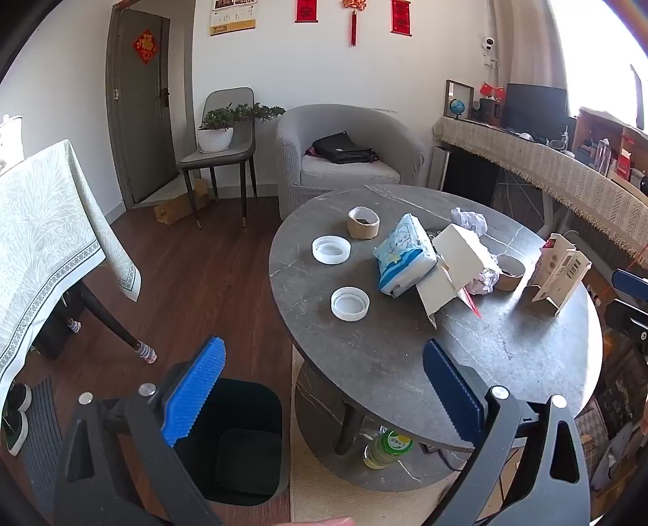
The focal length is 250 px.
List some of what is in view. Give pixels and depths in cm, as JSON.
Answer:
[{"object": "blue tissue pack", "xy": [405, 253], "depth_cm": 19.6}, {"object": "black bin", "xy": [239, 437], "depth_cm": 50.3}]

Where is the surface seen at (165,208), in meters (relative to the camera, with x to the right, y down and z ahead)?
(-1.124, -0.425, 1.497)

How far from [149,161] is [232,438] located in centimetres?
250.1

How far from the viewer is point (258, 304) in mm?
917

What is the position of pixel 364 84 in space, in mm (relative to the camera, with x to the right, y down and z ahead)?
(279, -1205, 1288)

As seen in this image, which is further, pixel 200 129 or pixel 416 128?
pixel 416 128

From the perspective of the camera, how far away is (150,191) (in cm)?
198.1

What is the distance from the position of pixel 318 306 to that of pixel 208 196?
1.746m

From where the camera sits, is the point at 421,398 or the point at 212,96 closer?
the point at 421,398

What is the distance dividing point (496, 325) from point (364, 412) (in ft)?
0.491

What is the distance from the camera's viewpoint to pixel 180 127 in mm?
2106

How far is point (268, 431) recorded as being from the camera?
525mm

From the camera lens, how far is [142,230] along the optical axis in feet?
4.555

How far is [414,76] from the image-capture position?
1.227m

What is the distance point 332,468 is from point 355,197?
51.8 centimetres

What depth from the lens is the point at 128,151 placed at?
1.528 m

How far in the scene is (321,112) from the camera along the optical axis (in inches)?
51.68
